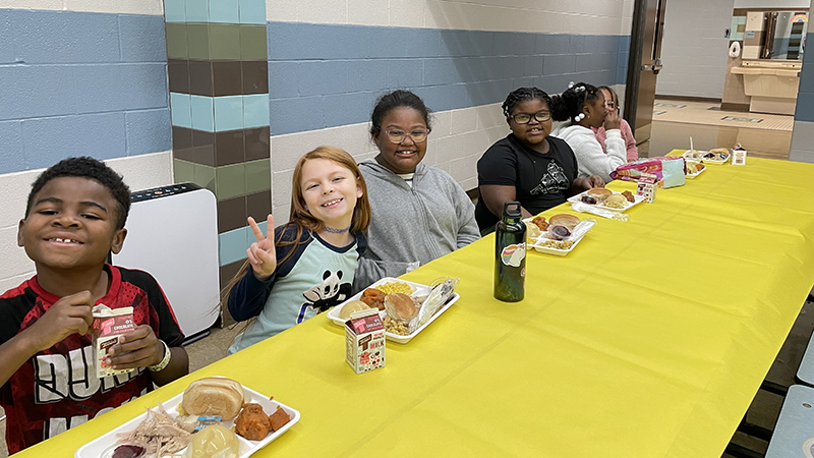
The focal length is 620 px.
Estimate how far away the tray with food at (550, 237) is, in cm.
197.4
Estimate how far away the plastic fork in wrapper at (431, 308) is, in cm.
140.1
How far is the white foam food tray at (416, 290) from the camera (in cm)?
139.7
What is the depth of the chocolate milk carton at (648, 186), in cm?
252.3
